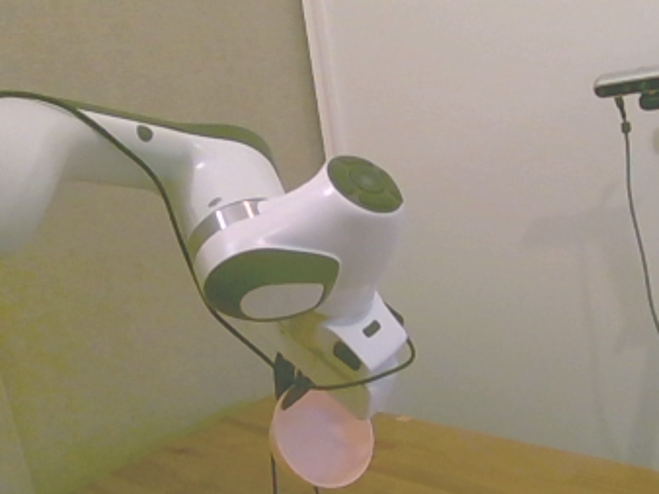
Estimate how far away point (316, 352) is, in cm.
76.5
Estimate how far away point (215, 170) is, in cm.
62.9
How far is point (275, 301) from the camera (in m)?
0.619
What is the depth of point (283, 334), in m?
0.782
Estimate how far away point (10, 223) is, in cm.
46.3
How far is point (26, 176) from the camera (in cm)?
46.6
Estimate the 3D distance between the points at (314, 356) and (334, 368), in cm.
2.4
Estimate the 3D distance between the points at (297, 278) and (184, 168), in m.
0.138
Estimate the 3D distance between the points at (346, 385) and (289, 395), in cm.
11.4
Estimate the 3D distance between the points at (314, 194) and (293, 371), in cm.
27.1
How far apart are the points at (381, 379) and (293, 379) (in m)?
0.133
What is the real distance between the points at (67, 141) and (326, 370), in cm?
33.4
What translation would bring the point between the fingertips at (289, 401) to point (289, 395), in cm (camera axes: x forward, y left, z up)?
-3.0, -0.4, 1.0
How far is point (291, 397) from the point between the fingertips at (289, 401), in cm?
3.2
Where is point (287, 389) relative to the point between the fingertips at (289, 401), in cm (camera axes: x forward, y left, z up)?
-3.1, -0.2, 1.7
